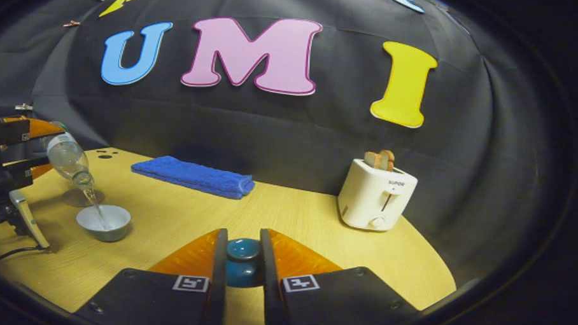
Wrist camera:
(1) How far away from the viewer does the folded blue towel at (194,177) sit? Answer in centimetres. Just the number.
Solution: 44.4
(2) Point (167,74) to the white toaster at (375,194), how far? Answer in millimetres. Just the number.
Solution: 659
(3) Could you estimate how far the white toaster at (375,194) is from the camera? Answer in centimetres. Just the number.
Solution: 36.1
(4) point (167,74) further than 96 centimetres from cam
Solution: nope
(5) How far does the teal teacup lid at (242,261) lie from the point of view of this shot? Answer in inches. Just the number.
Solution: 4.1
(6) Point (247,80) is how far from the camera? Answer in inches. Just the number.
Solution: 17.8
